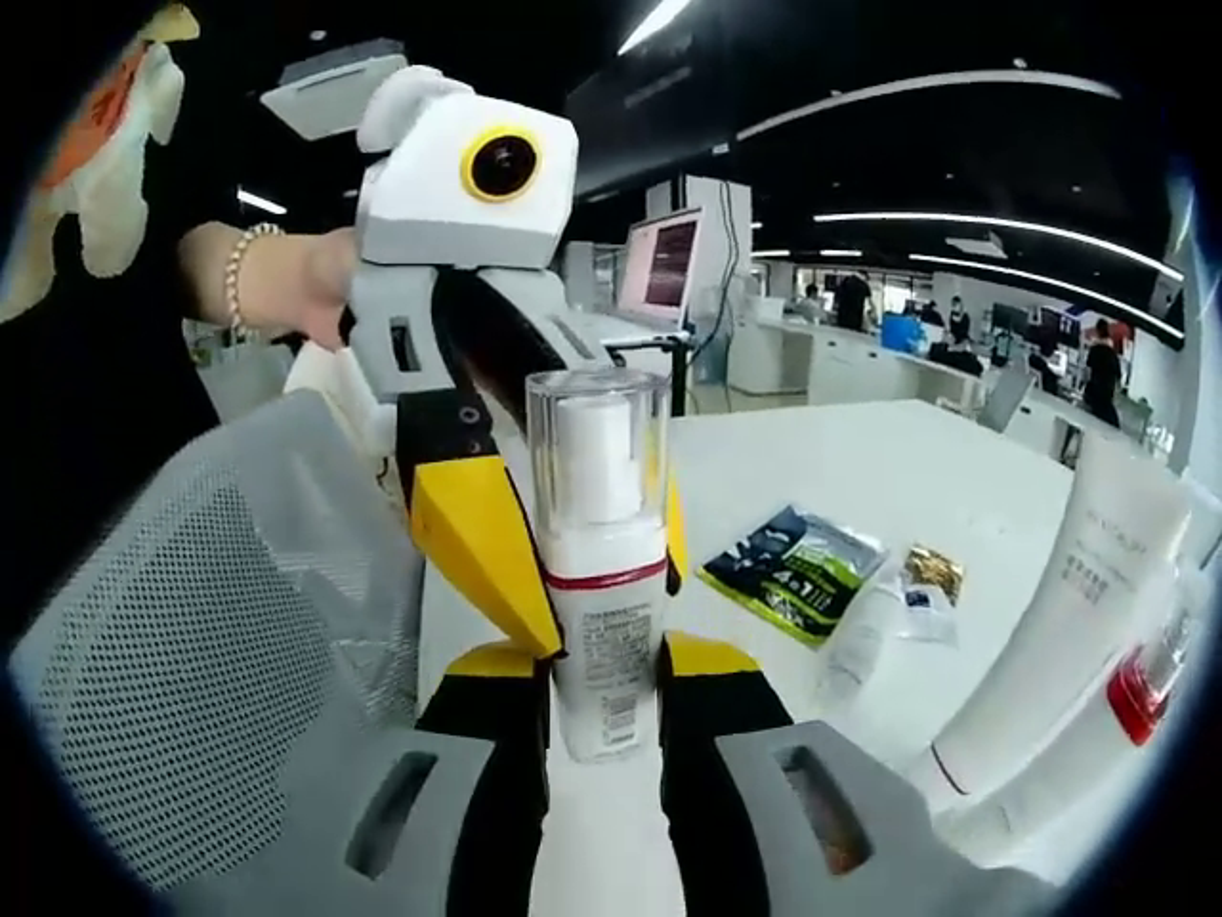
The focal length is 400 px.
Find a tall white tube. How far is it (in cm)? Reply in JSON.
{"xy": [596, 421], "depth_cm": 7.1}
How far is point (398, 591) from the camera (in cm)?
26.9
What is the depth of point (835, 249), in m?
4.259
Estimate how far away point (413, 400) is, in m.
0.091
